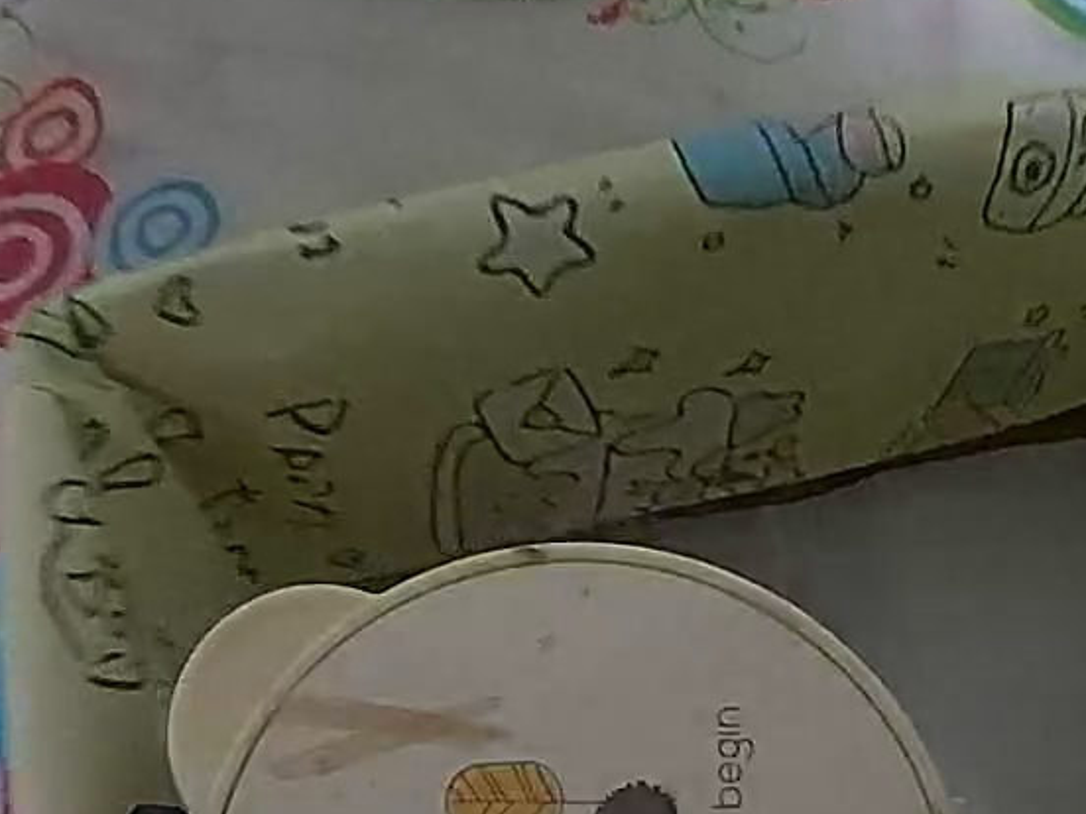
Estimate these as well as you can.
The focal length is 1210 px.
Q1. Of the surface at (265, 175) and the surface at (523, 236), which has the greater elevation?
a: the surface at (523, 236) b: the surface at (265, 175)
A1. a

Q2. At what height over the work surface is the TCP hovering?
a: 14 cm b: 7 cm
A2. b

